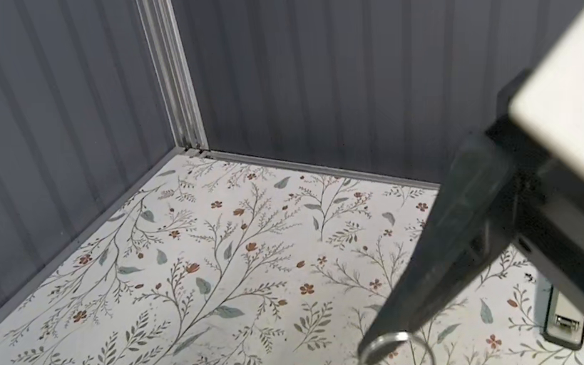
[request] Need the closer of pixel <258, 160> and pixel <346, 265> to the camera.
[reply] pixel <346, 265>
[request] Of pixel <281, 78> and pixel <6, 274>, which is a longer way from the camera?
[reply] pixel <281, 78>
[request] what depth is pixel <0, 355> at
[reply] approximately 55.5 centimetres
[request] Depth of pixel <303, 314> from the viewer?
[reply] approximately 53.4 centimetres
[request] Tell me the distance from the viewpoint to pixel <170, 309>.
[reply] approximately 56.9 centimetres
